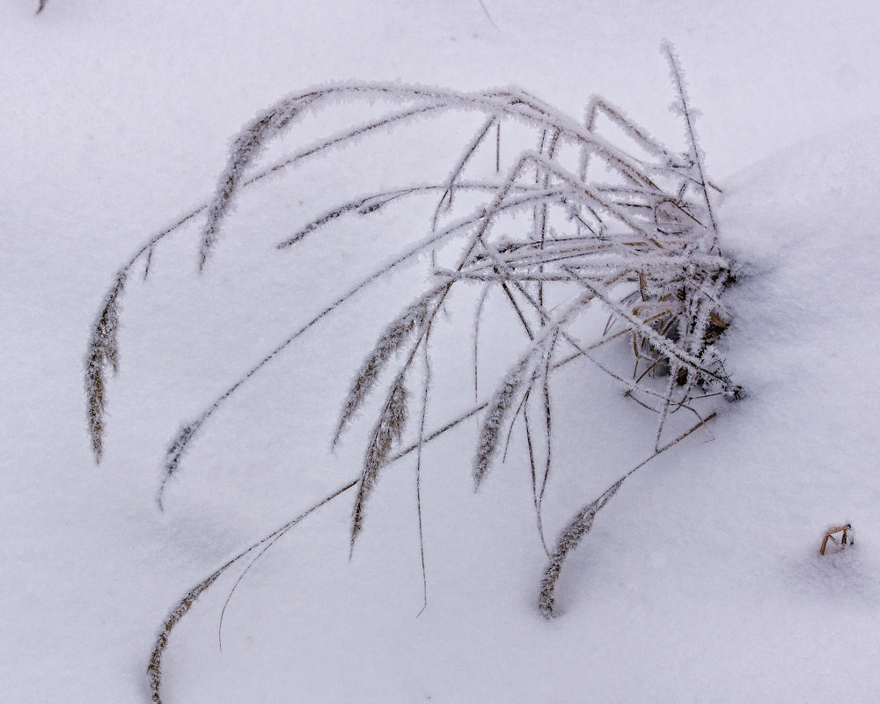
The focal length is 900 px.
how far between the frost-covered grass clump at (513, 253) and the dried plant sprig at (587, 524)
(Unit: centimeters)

25.2 centimetres

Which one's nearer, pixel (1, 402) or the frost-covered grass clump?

the frost-covered grass clump

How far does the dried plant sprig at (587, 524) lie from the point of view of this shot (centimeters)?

81.3 centimetres

